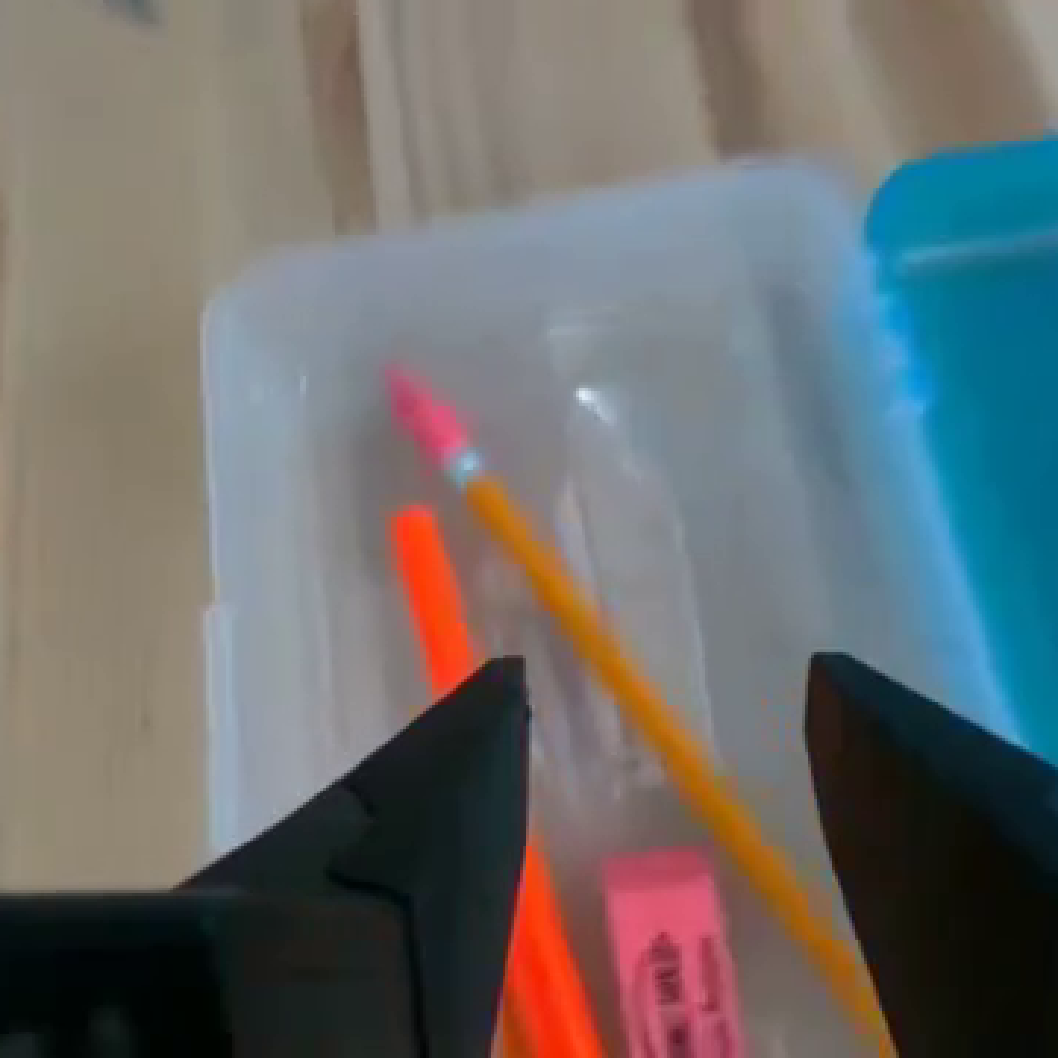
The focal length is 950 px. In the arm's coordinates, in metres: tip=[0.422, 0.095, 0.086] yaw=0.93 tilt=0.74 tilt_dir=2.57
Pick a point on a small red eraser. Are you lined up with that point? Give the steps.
Small red eraser: at (674, 965)
Spot straight below the gripper: (671, 782)
Offset right in the image ≈ 0.000 m
Offset up in the image ≈ -0.033 m
Image right, in the arm's axes = (cos(yaw), sin(yaw)) = (cos(0.93), sin(0.93)) = (0.598, 0.802)
Image up, in the arm's axes = (-sin(yaw), cos(yaw)) = (-0.802, 0.598)
Move = offset right × image right + offset up × image up = 0.000 × (0.598, 0.802) + (-0.033) × (-0.802, 0.598) = (0.026, -0.020) m
New position = tip + move = (0.422, 0.095) + (0.026, -0.020) = (0.448, 0.075) m
Distance to move = √(0.026² + (-0.020)²) = 0.033 m
Lined up (within 0.02 m)? 0.033 ≥ 0.02, so no
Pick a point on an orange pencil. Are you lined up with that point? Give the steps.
Orange pencil: at (545, 988)
Spot straight below the gripper: (671, 782)
Offset right in the image ≈ -0.024 m
Offset up in the image ≈ -0.037 m
Image right, in the arm's axes = (cos(yaw), sin(yaw)) = (cos(0.93), sin(0.93)) = (0.598, 0.802)
Image up, in the arm's axes = (-sin(yaw), cos(yaw)) = (-0.802, 0.598)
Move = offset right × image right + offset up × image up = -0.024 × (0.598, 0.802) + (-0.037) × (-0.802, 0.598) = (0.015, -0.041) m
New position = tip + move = (0.422, 0.095) + (0.015, -0.041) = (0.437, 0.054) m
Distance to move = √(0.015² + (-0.041)²) = 0.044 m
Lined up (within 0.02 m)? 0.044 ≥ 0.02, so no
